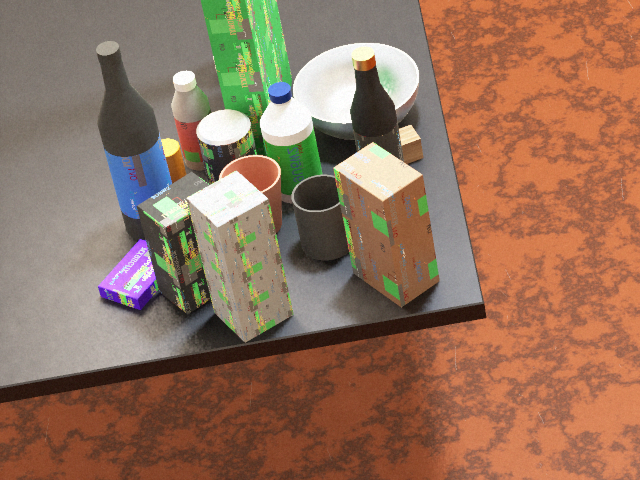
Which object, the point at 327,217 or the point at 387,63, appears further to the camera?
the point at 387,63

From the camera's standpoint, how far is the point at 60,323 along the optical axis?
10.403ft

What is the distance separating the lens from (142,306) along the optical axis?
10.391 feet

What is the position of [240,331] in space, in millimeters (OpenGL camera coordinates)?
(-101, -117, -3084)

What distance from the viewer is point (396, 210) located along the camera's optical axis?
3.000 metres

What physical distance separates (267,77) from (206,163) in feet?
0.474

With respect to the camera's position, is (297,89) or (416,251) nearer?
(416,251)

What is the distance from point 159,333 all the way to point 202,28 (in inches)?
25.53

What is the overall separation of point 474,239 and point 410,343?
0.876ft

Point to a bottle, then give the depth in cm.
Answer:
(289, 138), 320.2 cm

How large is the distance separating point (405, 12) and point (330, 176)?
0.473 meters

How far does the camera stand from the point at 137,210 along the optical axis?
3.231 m

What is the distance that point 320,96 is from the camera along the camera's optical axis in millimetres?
3410

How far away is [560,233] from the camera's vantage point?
4168 millimetres

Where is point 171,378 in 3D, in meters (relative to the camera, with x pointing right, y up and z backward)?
(-0.249, -0.232, -4.046)

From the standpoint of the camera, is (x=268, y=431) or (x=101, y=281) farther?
(x=268, y=431)

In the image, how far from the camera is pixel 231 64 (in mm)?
3228

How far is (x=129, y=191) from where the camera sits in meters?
3.210
